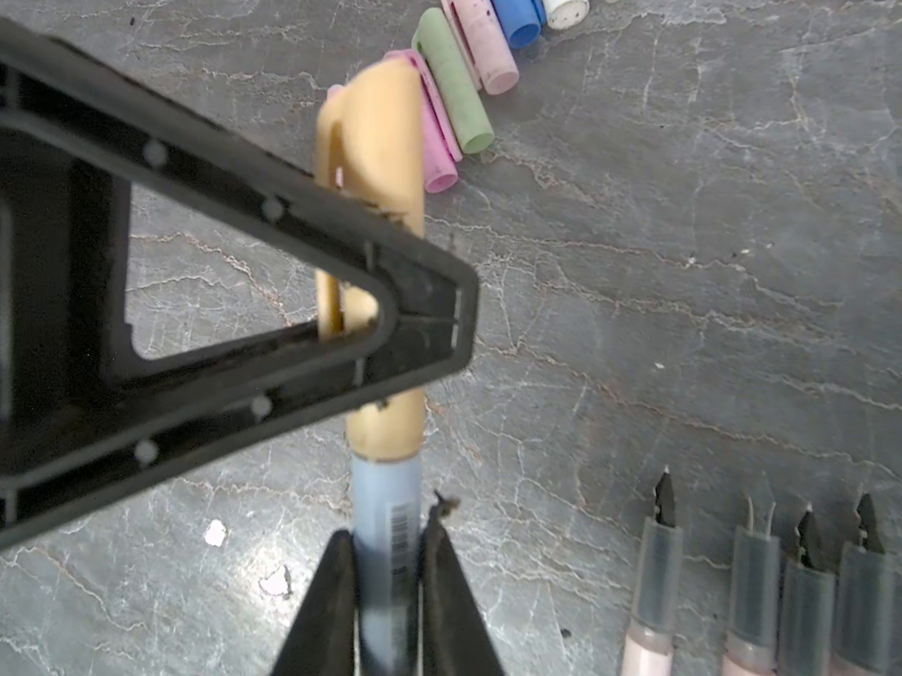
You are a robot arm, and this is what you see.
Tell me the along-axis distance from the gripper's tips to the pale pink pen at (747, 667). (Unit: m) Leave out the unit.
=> 0.016
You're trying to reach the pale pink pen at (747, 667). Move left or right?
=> right
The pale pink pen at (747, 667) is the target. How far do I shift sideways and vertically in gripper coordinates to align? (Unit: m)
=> right by 0.100 and down by 0.062
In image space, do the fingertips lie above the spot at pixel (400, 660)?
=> yes
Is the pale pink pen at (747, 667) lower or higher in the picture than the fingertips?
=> lower
